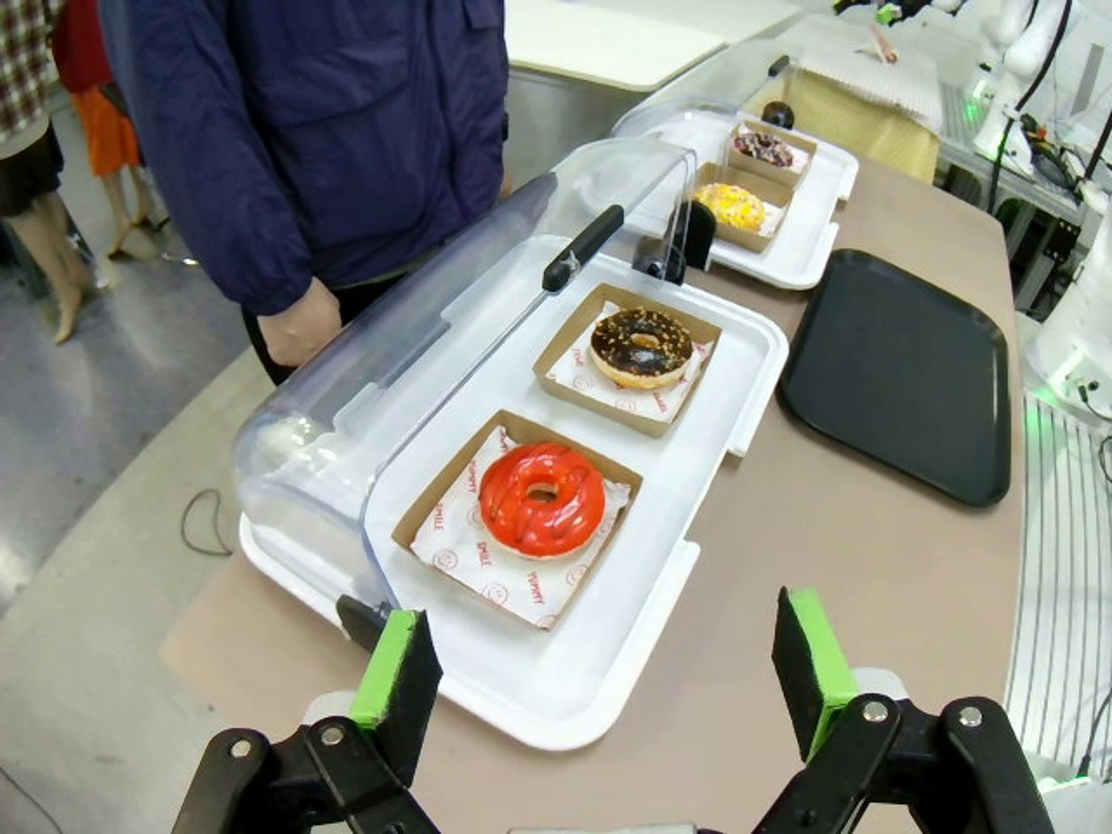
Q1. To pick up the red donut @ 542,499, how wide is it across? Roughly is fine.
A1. About 9 centimeters.

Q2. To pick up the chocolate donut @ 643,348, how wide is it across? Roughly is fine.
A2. About 9 centimeters.

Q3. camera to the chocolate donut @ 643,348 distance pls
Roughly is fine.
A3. Close to 57 centimeters.

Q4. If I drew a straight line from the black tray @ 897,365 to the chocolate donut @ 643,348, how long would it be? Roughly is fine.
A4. It's about 30 centimeters.

